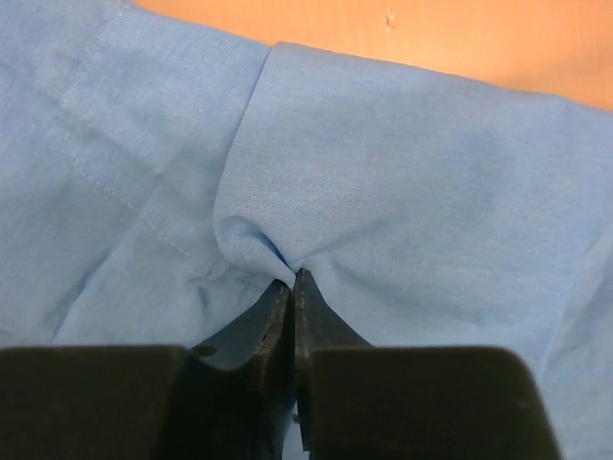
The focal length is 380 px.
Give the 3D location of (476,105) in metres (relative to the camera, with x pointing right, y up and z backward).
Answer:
(0.067, 0.051, -0.151)

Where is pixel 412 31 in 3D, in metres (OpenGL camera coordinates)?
(0.045, 0.088, -0.164)

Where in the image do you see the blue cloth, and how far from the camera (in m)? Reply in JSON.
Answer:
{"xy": [383, 172], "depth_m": 0.147}

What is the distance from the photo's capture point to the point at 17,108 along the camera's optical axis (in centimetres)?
14.1

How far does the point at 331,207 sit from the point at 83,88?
10.4cm

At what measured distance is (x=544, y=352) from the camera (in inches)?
6.55

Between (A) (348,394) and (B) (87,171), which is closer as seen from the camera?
(A) (348,394)

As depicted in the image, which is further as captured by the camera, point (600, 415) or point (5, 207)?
point (600, 415)

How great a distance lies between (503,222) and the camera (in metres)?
0.154

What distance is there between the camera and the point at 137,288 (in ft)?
0.498

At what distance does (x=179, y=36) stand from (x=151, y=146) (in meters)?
0.043

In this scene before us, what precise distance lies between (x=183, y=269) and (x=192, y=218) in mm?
21

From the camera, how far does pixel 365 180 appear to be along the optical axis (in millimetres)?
147

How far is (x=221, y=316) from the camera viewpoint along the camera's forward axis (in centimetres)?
15.6

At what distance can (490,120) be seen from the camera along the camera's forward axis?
0.151 m

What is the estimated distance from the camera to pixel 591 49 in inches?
6.88

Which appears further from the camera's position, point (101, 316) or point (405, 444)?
point (101, 316)

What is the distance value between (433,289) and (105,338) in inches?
5.25
